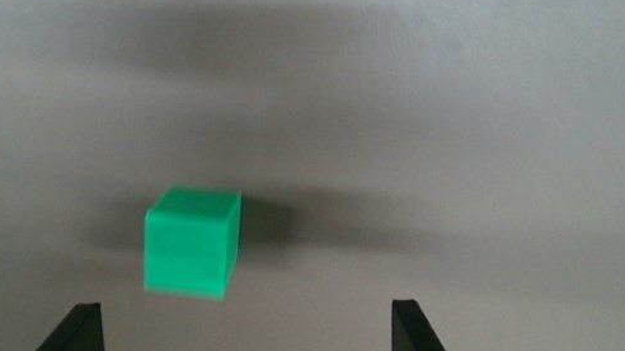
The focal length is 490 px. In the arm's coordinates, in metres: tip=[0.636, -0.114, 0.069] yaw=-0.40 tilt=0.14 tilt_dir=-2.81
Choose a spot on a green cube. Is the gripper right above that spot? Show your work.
Green cube: at (193, 224)
Where the gripper would land: (272, 223)
Error right in the picture ~ -0.028 m
Error up in the picture ~ 0.012 m
Picture right, in the arm's axes = (cos(yaw), sin(yaw)) = (cos(-0.40), sin(-0.40)) = (0.921, -0.389)
Picture up, in the arm's axes = (-sin(yaw), cos(yaw)) = (0.389, 0.921)
Move = error right * picture right + error up * picture up = -0.028 * (0.921, -0.389) + 0.012 * (0.389, 0.921) = (-0.021, 0.022) m
Goal = tip + move = (0.636, -0.114) + (-0.021, 0.022) = (0.615, -0.092) m
Length of the move = sqrt((-0.021)**2 + 0.022**2) = 0.030 m
Lined up (within 0.02 m)? 0.030 >= 0.02, so no
